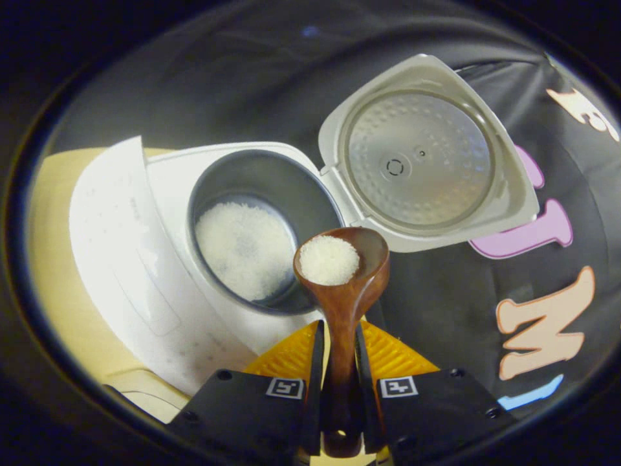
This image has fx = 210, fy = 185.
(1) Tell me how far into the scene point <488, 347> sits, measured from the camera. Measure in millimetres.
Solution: 288
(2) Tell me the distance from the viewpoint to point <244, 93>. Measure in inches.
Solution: 14.3
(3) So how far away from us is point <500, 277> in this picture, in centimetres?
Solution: 31.1
